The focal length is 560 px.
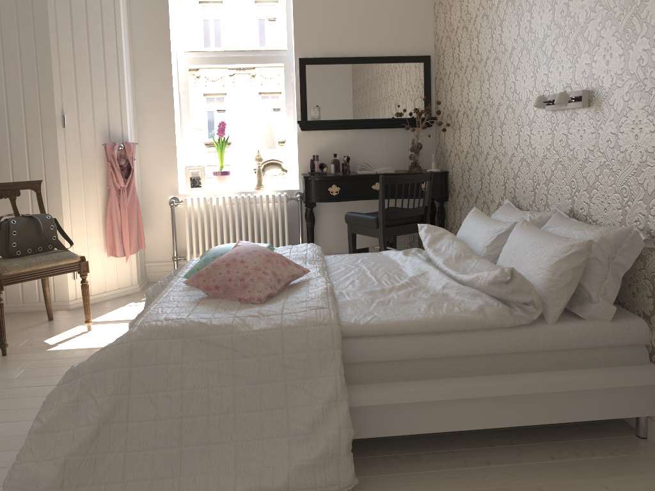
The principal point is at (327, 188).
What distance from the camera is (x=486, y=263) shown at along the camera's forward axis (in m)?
2.34

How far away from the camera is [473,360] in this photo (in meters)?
1.93

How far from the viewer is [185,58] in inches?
182

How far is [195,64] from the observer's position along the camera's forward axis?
4.62 meters

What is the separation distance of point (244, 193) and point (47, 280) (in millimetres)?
1571

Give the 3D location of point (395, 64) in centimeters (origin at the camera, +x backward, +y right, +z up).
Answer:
(-452, 55, 100)

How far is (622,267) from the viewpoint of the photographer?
79.6 inches

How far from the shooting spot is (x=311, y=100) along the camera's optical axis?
4.49m

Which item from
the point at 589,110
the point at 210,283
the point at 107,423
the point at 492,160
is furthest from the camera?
the point at 492,160

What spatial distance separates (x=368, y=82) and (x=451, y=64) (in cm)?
70

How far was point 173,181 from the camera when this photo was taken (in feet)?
14.6

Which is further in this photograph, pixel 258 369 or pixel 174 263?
pixel 174 263

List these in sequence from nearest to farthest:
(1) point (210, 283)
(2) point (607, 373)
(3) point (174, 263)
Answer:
(2) point (607, 373)
(1) point (210, 283)
(3) point (174, 263)

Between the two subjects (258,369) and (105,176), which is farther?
(105,176)

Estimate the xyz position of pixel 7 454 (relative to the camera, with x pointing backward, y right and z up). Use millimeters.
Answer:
(-2038, -1154, -959)

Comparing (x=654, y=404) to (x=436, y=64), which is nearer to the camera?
(x=654, y=404)

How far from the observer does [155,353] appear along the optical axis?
1.80m

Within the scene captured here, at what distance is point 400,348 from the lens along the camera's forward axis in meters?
1.91

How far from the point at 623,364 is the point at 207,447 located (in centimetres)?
143

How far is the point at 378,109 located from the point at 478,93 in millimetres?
1093

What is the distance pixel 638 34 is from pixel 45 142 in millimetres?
3431

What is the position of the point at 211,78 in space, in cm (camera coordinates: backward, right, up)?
(-466, -96, 91)

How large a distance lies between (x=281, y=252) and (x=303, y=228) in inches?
69.5
